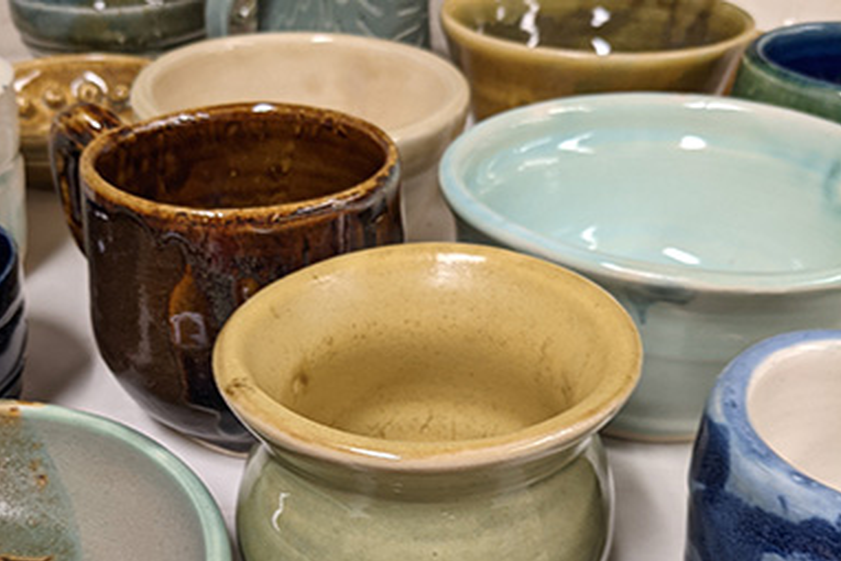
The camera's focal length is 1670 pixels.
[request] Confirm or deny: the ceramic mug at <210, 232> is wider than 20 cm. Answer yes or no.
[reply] no
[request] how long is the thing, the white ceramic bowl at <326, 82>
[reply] I'd guess 13.2 cm.
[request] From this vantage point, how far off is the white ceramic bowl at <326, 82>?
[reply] That's 71.5 cm.
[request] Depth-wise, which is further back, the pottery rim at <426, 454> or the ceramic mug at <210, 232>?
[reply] Probably the ceramic mug.
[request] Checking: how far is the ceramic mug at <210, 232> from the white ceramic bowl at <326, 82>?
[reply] roughly 24.1 cm
